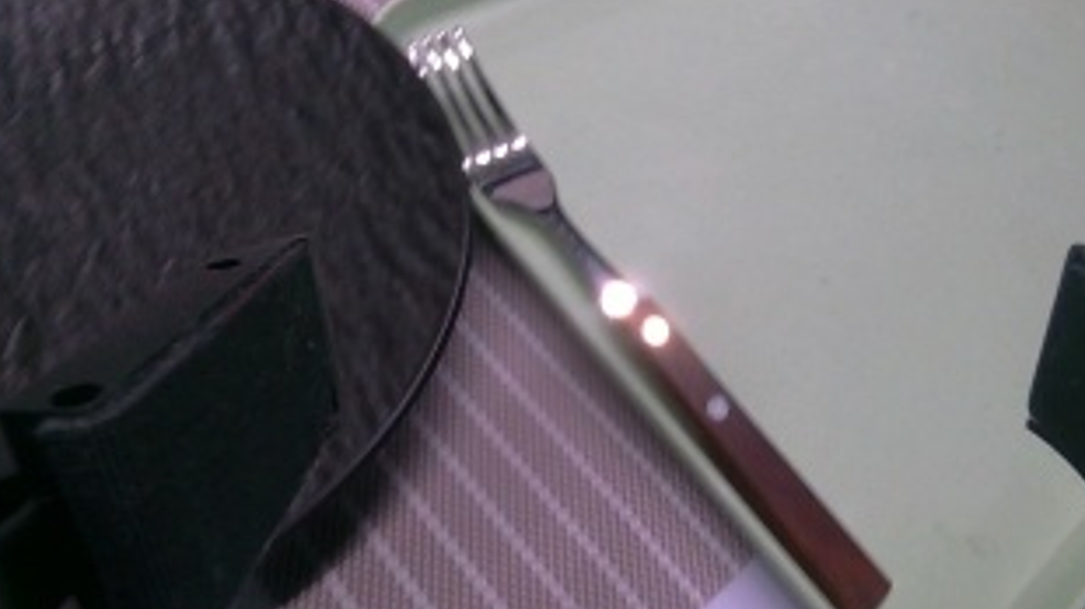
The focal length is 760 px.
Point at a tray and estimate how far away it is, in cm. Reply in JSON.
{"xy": [848, 110], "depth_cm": 27.1}
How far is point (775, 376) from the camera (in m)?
0.21
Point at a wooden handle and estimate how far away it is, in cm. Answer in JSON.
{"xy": [852, 582], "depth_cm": 18.7}
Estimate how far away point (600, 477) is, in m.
0.20
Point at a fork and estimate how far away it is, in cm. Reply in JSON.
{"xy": [505, 173], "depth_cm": 22.6}
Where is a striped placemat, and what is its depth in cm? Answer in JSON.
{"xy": [526, 544], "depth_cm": 18.3}
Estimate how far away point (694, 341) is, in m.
0.21
